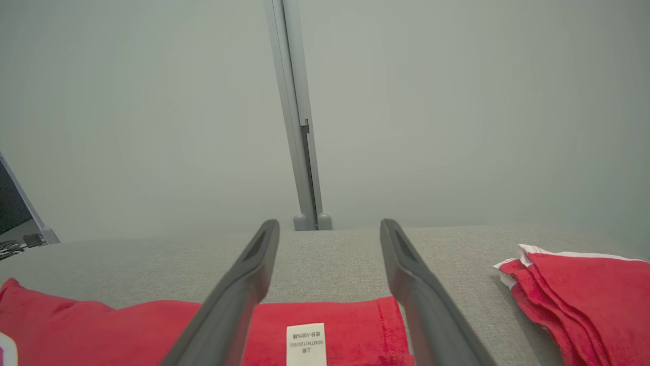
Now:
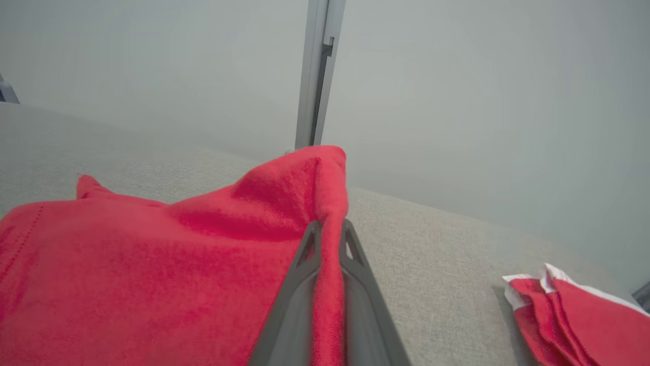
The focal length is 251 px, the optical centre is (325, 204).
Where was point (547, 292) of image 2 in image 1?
[527, 266]
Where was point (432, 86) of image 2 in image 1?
[397, 129]
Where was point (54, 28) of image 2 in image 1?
[83, 172]
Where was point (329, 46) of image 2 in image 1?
[305, 125]
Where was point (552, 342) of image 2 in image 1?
[539, 303]
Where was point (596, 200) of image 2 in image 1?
[582, 174]
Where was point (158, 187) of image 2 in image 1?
[204, 275]
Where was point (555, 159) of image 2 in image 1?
[527, 152]
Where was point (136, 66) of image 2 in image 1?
[156, 184]
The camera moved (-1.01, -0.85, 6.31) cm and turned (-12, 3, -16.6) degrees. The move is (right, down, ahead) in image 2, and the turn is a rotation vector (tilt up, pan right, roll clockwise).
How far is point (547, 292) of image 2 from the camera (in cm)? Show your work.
In image 1: (527, 266)
Lens distortion: too large to triangulate
Depth ≈ 17.9 cm
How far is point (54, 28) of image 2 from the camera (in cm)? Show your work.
In image 1: (83, 172)
Lens distortion: too large to triangulate
Depth ≈ 59.5 cm
